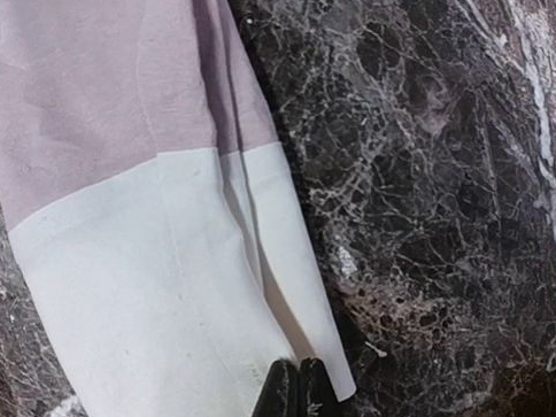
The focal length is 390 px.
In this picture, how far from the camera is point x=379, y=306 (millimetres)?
113 mm
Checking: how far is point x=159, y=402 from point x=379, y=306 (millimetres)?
70 mm
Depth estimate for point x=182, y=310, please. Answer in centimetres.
9.9 cm
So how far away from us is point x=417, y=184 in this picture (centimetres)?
11.5 cm
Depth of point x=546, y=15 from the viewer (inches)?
4.7 in
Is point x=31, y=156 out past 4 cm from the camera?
yes
